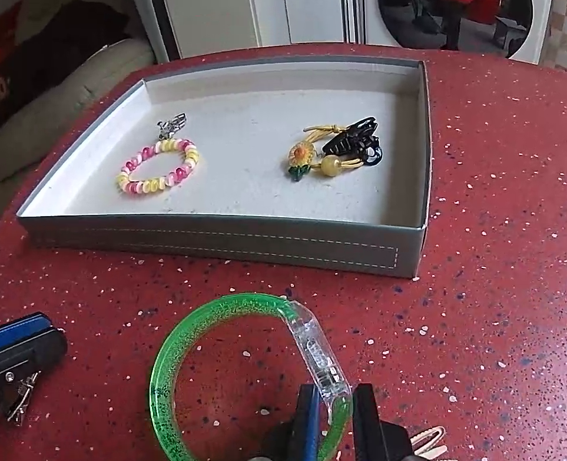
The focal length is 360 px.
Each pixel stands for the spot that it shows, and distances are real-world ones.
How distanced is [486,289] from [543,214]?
0.262 ft

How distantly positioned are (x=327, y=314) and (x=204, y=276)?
0.237ft

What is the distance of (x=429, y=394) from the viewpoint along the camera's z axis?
5.11 inches

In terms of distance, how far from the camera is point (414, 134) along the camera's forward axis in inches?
9.73

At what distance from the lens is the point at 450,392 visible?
0.128 metres

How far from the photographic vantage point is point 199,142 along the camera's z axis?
287 mm

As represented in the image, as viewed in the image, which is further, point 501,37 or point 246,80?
point 501,37

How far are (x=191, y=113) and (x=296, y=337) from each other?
10.78 inches

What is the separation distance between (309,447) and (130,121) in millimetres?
367

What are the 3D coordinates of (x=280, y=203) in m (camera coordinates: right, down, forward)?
(-0.002, -0.016, 0.217)

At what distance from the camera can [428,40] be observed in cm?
101.6

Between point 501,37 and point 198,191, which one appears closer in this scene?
point 198,191

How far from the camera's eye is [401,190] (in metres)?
0.208

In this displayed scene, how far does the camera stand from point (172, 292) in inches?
7.54

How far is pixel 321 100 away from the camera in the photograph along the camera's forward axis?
0.303 metres

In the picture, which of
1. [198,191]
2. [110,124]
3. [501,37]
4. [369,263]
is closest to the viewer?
[369,263]

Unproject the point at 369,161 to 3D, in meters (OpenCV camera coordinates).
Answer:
(0.054, -0.046, 0.226)
